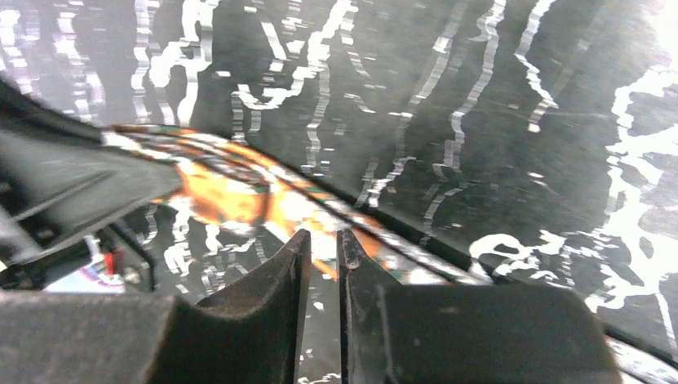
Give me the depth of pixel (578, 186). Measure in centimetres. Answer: It's about 12.4 centimetres away.
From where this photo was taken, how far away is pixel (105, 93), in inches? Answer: Approximately 10.5 inches.
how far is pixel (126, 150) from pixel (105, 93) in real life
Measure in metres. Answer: Roughly 0.108 metres.
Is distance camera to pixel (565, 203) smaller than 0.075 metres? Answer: No.
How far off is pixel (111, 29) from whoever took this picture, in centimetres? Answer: Maybe 23.2 centimetres.
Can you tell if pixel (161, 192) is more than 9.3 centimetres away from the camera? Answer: Yes.
